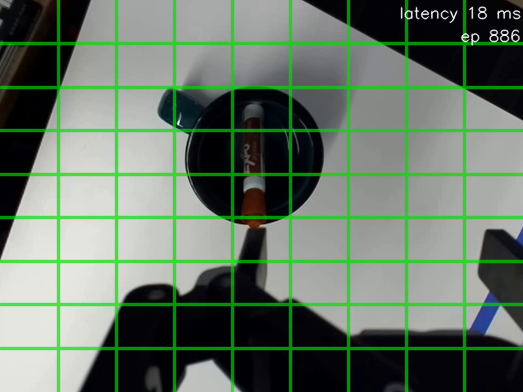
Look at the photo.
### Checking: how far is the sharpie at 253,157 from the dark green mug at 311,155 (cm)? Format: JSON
{"value_cm": 4.6}

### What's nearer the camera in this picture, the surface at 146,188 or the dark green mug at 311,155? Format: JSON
{"value": "dark green mug at 311,155"}

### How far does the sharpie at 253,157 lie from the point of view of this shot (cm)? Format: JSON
{"value_cm": 32.0}

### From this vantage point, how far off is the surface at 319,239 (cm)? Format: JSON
{"value_cm": 41.9}

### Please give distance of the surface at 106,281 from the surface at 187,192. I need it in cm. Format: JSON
{"value_cm": 11.7}

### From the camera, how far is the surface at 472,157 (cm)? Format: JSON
{"value_cm": 41.9}

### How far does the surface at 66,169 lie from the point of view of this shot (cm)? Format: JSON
{"value_cm": 37.4}

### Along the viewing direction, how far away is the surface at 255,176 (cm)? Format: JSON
{"value_cm": 30.9}

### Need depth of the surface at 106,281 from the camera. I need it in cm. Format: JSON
{"value_cm": 40.1}

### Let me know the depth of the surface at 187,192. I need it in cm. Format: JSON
{"value_cm": 39.2}

